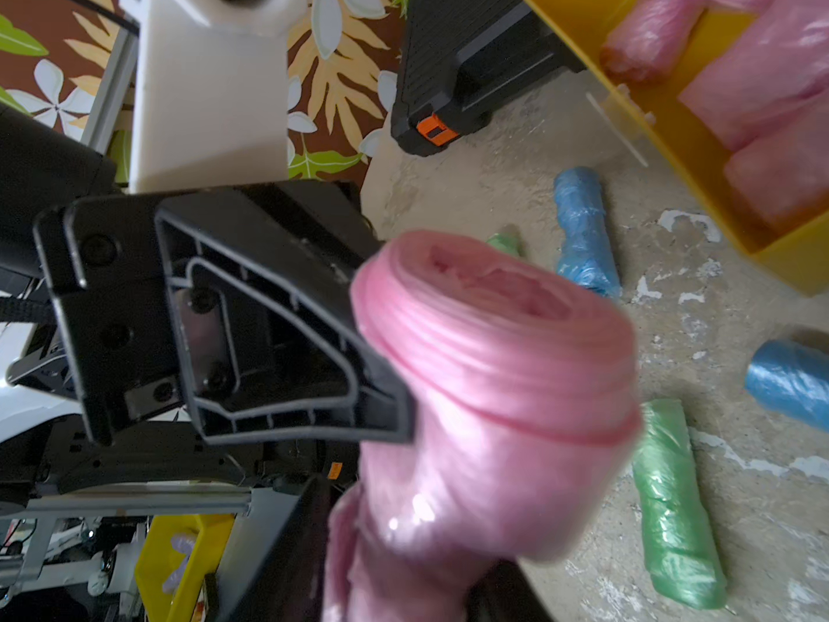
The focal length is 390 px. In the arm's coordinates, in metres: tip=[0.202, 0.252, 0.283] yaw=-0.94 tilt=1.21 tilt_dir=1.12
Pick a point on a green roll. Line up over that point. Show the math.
Green roll: pixel (680, 551)
Spot straight below the gripper: (734, 509)
Error right in the image ≈ -0.025 m
Error up in the image ≈ -0.020 m
Image right, in the arm's axes = (cos(yaw), sin(yaw)) = (cos(-0.94), sin(-0.94)) = (0.590, -0.808)
Image up, in the arm's axes = (-sin(yaw), cos(yaw)) = (0.808, 0.590)
Move = error right × image right + error up × image up = -0.025 × (0.590, -0.808) + (-0.020) × (0.808, 0.590) = (-0.031, 0.008) m
New position = tip + move = (0.202, 0.252) + (-0.031, 0.008) = (0.171, 0.260) m
Length of the move = √((-0.031)² + 0.008²) = 0.032 m
Lined up before the move (within 0.02 m)? 0.032 ≥ 0.02, so no
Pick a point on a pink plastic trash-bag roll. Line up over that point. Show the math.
Pink plastic trash-bag roll: pixel (816, 16)
Spot straight below the gripper: (734, 509)
Error right in the image ≈ 0.116 m
Error up in the image ≈ 0.135 m
Image right, in the arm's axes = (cos(yaw), sin(yaw)) = (cos(-0.94), sin(-0.94)) = (0.590, -0.808)
Image up, in the arm's axes = (-sin(yaw), cos(yaw)) = (0.808, 0.590)
Move = error right × image right + error up × image up = 0.116 × (0.590, -0.808) + 0.135 × (0.808, 0.590) = (0.178, -0.014) m
New position = tip + move = (0.202, 0.252) + (0.178, -0.014) = (0.380, 0.238) m
Length of the move = √(0.178² + (-0.014)²) = 0.179 m
Lined up before the move (within 0.02 m)? 0.179 ≥ 0.02, so no
